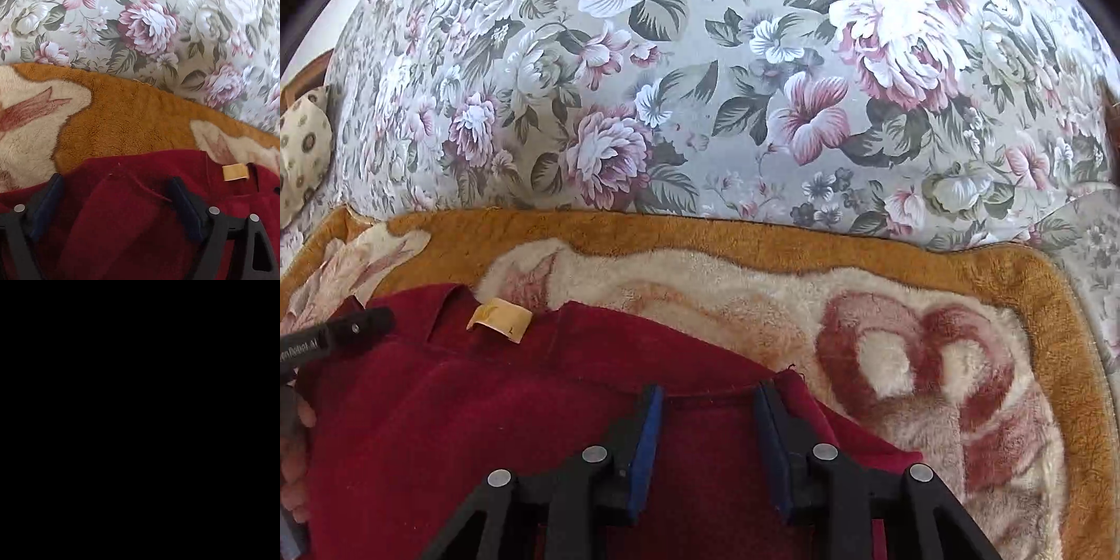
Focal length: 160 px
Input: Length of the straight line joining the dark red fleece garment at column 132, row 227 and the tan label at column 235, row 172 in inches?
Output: 5.4
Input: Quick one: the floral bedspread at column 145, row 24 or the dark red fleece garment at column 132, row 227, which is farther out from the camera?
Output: floral bedspread
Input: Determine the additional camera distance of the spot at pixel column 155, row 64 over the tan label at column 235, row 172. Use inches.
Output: 1.8
